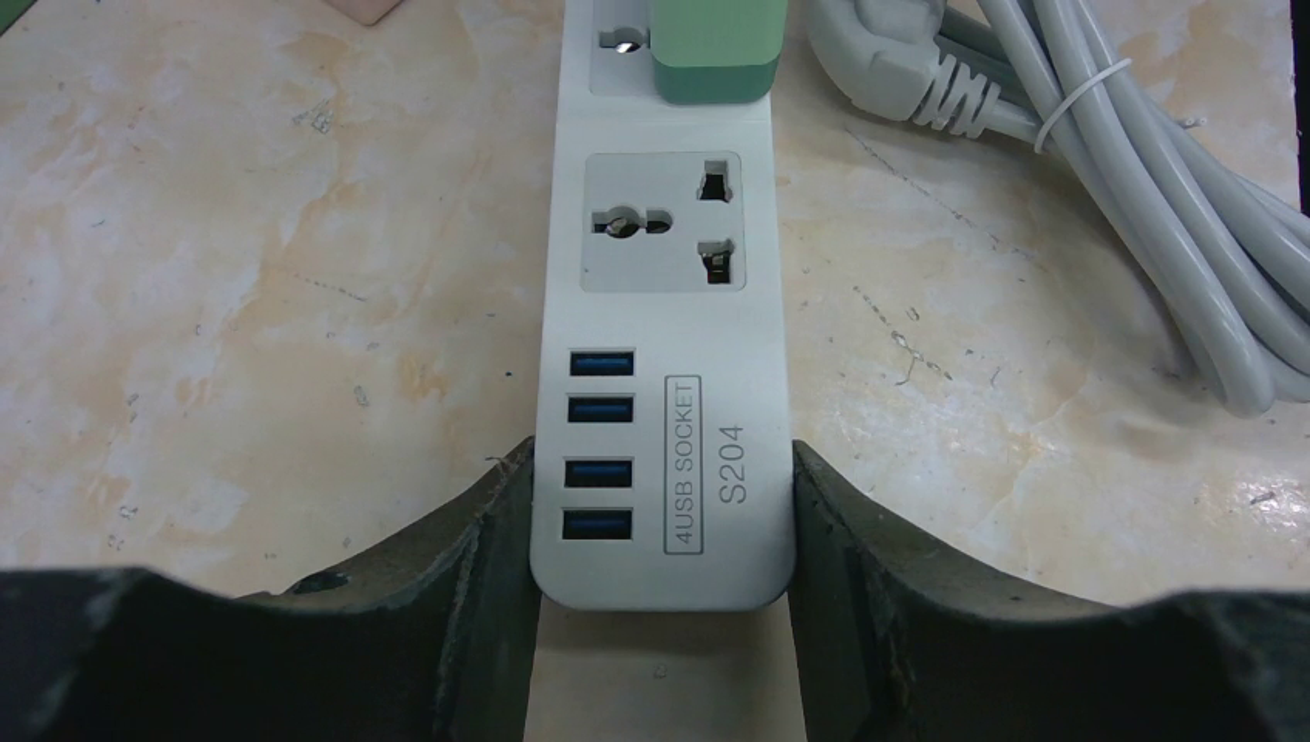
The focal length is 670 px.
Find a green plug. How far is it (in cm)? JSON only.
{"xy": [716, 37], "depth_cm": 13.5}
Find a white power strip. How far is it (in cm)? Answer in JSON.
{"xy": [661, 483], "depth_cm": 12.3}
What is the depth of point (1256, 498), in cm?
14.8
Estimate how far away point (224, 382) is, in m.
0.165
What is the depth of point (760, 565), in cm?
11.8
